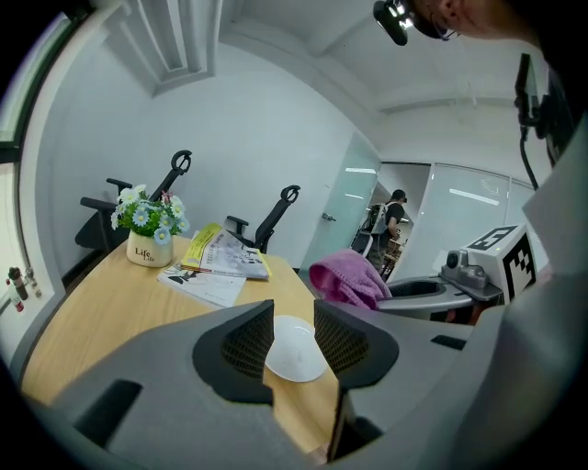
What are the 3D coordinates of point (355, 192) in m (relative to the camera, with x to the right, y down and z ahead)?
(0.975, -0.668, 2.100)

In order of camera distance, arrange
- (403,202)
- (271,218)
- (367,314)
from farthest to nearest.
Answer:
(403,202), (271,218), (367,314)

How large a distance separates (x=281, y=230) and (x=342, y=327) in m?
1.68

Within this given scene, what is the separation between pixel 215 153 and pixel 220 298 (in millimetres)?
1417

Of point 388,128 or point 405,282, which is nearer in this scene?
point 405,282

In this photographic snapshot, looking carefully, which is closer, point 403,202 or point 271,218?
point 271,218

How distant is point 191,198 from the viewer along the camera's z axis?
1179 millimetres

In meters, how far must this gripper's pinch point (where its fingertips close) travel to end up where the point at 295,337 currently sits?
0.23

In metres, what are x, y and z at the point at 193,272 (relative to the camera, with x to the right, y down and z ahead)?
(-0.260, 0.100, 0.304)

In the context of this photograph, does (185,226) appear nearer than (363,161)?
Yes

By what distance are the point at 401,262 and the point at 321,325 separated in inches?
88.54

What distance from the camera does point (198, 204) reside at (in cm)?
123.0

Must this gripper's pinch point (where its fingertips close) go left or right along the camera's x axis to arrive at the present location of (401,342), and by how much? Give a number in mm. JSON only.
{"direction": "right", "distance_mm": 40}

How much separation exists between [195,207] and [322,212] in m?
1.58

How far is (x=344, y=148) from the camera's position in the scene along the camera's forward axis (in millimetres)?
1753

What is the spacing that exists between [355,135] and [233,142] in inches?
67.93

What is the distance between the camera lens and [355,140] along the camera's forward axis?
5.852 feet

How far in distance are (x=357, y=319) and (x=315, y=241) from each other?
78.43 inches

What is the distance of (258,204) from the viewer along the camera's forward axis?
151.1 cm

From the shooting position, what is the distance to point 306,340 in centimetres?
26.1

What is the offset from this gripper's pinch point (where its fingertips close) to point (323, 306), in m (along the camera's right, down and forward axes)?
(0.015, 0.004, -0.009)

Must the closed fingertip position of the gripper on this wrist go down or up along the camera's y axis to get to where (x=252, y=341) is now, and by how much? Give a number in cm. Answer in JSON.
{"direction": "down", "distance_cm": 1.8}

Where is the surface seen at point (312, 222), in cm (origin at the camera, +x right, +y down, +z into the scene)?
(25.0, -15.2, 191.4)

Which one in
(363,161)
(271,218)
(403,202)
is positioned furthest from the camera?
(363,161)

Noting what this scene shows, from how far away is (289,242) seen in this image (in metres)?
1.85

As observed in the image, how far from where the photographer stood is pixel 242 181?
53.24 inches

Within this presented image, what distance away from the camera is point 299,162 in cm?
155.4
